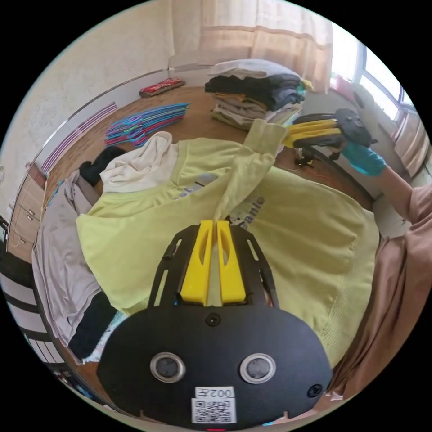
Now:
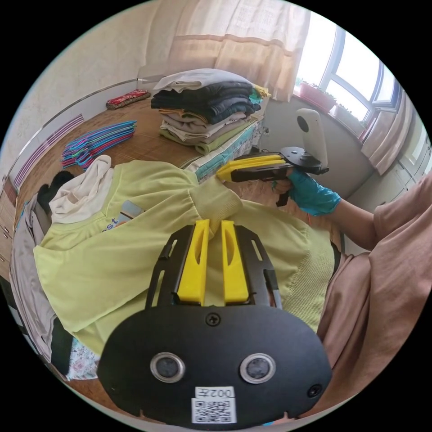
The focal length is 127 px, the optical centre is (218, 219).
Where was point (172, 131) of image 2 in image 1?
[227, 114]
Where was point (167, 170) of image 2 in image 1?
[237, 148]
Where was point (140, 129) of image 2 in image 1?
[189, 113]
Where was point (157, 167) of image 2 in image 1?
[226, 145]
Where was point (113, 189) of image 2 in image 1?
[181, 162]
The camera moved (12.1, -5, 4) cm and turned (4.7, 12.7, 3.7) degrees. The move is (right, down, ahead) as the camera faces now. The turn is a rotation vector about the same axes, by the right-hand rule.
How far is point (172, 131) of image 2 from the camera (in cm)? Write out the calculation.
Match in image 1: (227, 114)
Lens distortion: too large to triangulate
Estimated depth ≈ 51.0 cm
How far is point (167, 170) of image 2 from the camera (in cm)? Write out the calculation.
Match in image 1: (237, 148)
Lens distortion: too large to triangulate
Estimated depth ≈ 37.0 cm
